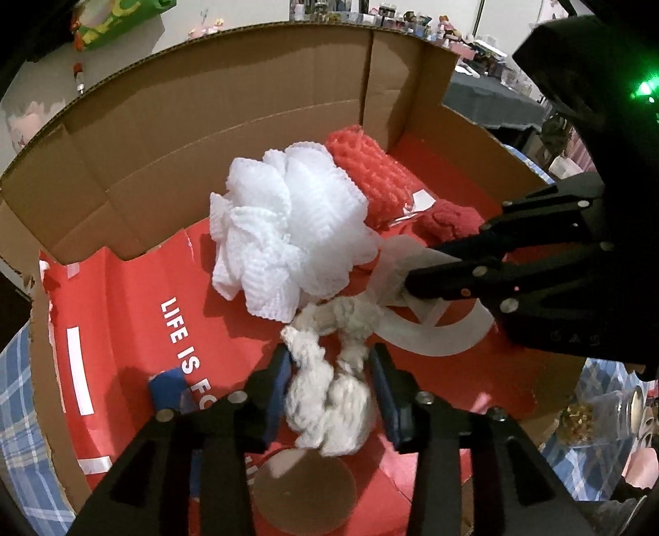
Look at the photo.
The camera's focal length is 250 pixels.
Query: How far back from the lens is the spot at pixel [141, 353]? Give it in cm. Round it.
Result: Roughly 12 centimetres
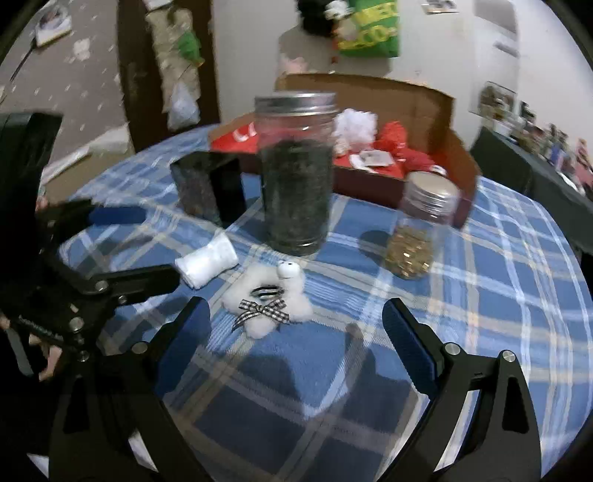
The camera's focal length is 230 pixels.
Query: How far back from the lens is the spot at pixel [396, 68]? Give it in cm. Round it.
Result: Roughly 91 centimetres
